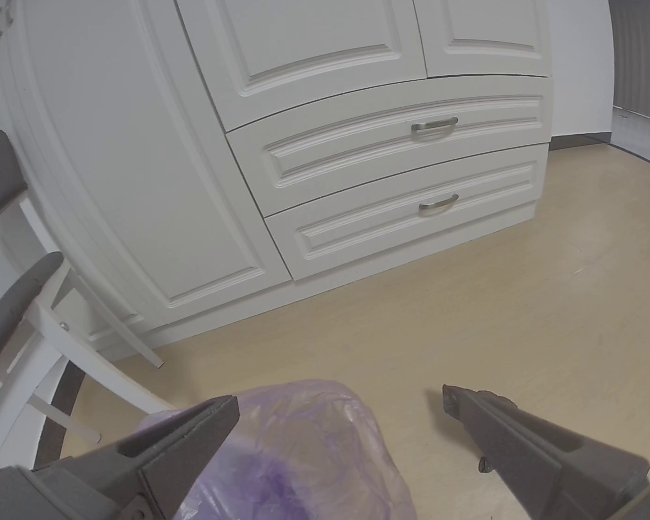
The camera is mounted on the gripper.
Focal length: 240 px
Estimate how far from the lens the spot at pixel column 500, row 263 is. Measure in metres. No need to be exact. 0.54 metres
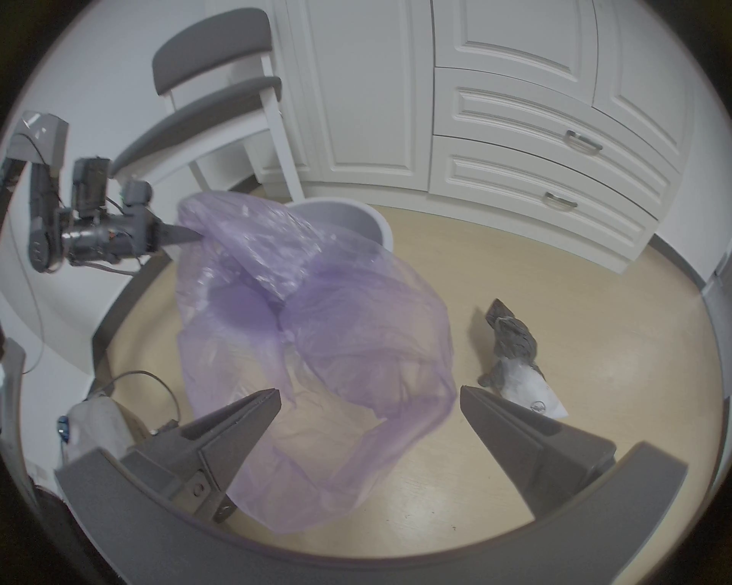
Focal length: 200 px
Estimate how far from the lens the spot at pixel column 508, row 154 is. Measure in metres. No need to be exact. 0.38 metres
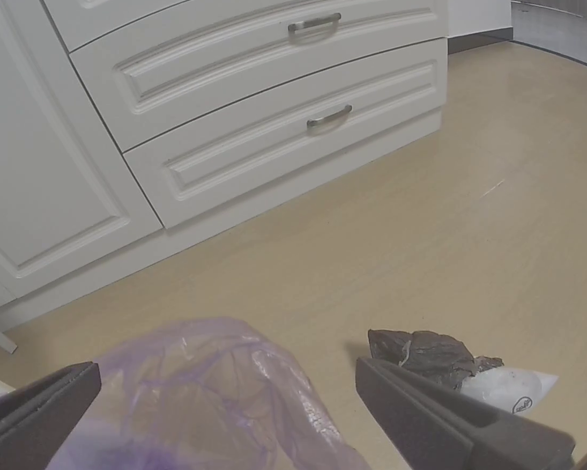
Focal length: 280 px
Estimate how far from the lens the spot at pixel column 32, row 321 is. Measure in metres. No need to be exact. 0.47 metres
